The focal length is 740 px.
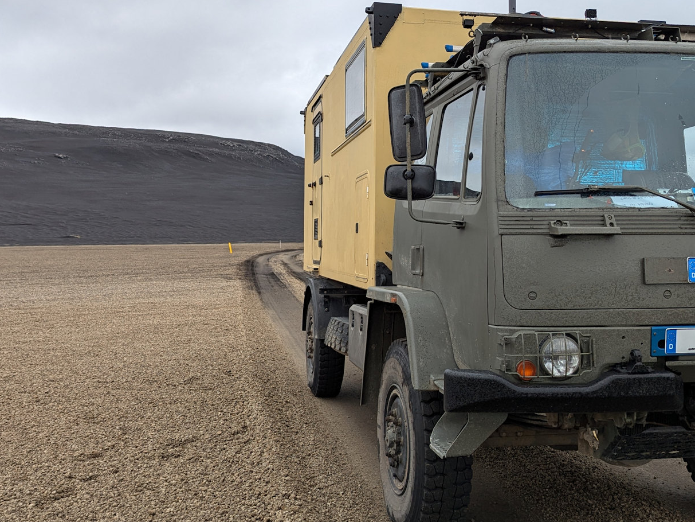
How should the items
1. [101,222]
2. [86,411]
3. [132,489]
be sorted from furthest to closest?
[101,222] > [86,411] > [132,489]

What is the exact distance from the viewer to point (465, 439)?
3304 mm

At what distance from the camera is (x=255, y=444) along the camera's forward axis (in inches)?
221

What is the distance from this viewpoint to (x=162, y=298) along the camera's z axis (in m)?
16.6

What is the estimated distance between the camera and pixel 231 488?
184 inches

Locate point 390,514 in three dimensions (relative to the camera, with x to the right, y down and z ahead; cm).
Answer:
(24, 139, 408)

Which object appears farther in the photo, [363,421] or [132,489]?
[363,421]

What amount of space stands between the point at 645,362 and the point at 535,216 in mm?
771

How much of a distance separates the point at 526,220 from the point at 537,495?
2152 mm

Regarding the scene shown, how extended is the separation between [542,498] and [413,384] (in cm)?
153

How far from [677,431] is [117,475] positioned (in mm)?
3515

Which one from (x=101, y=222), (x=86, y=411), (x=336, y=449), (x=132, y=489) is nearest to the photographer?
(x=132, y=489)

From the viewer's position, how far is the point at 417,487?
3720 mm

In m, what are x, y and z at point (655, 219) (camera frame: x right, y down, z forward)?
(1.33, -0.18, 3.14)

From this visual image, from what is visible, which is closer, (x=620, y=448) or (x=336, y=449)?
(x=620, y=448)

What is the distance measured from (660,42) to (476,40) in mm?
908

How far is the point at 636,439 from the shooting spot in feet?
10.7

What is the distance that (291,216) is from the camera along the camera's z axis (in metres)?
61.5

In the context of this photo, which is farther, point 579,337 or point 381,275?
point 381,275

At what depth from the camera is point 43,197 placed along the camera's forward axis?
215 feet

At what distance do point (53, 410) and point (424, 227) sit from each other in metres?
4.38

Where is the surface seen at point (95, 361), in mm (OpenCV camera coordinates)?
(-3072, 1229, 9257)

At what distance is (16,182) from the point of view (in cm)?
7642
